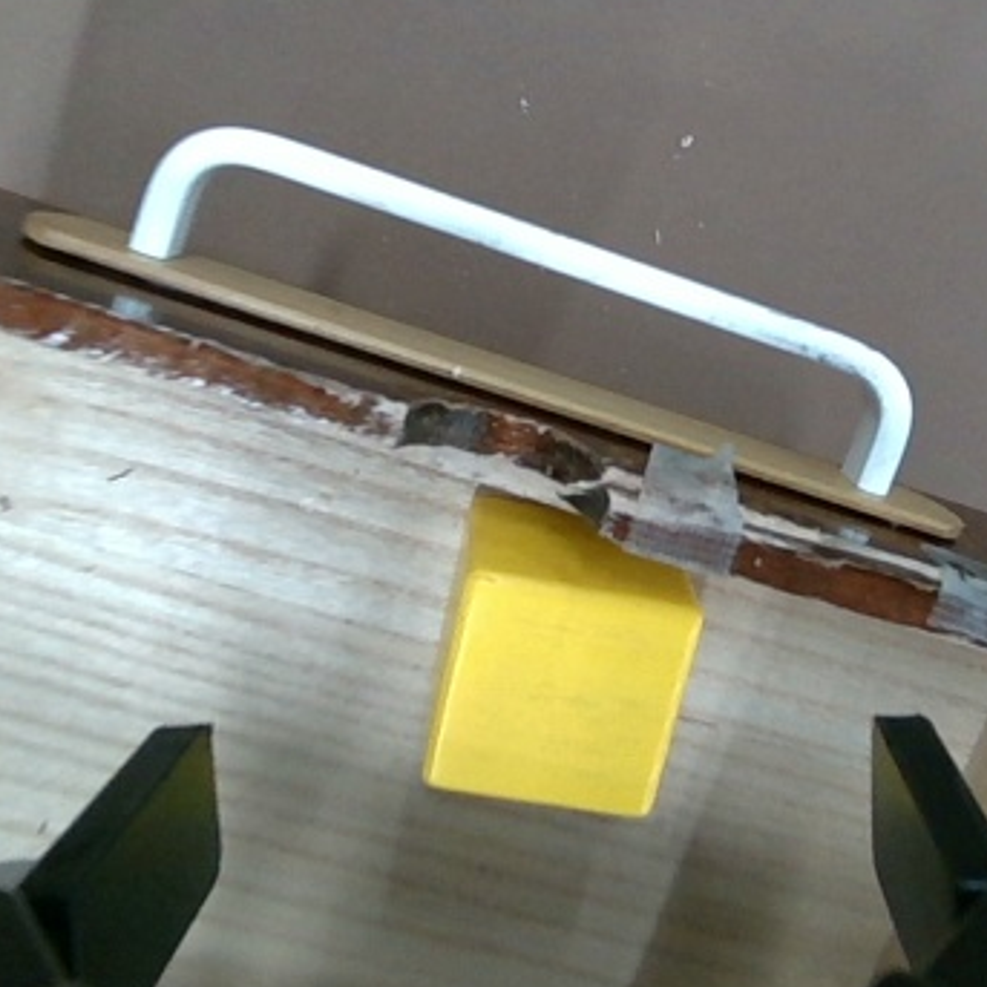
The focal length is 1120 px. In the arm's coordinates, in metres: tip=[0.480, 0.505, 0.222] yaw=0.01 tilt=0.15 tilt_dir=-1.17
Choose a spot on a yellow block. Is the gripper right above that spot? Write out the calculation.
Yellow block: at (571, 634)
Where the gripper would land: (544, 537)
Error right in the picture ≈ 0.005 m
Error up in the picture ≈ -0.015 m
Picture right, in the arm's axes = (cos(yaw), sin(yaw)) = (cos(0.01), sin(0.01)) = (1.000, 0.010)
Picture up, in the arm's axes = (-sin(yaw), cos(yaw)) = (-0.010, 1.000)
Move = error right × picture right + error up × picture up = 0.005 × (1.000, 0.010) + (-0.015) × (-0.010, 1.000) = (0.005, -0.015) m
New position = tip + move = (0.480, 0.505) + (0.005, -0.015) = (0.485, 0.490) m
Distance to move = √(0.005² + (-0.015)²) = 0.016 m
Lined up (within 0.02 m)? 0.016 < 0.02, so yes
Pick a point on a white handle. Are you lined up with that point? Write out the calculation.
White handle: at (174, 185)
Where the gripper would land: (544, 537)
Error right in the picture ≈ -0.071 m
Error up in the picture ≈ 0.074 m
Picture right, in the arm's axes = (cos(yaw), sin(yaw)) = (cos(0.01), sin(0.01)) = (1.000, 0.010)
Picture up, in the arm's axes = (-sin(yaw), cos(yaw)) = (-0.010, 1.000)
Move = error right × picture right + error up × picture up = -0.071 × (1.000, 0.010) + 0.074 × (-0.010, 1.000) = (-0.072, 0.073) m
New position = tip + move = (0.480, 0.505) + (-0.072, 0.073) = (0.408, 0.578) m
Distance to move = √((-0.072)² + 0.073²) = 0.103 m
Lined up (within 0.02 m)? 0.103 ≥ 0.02, so no
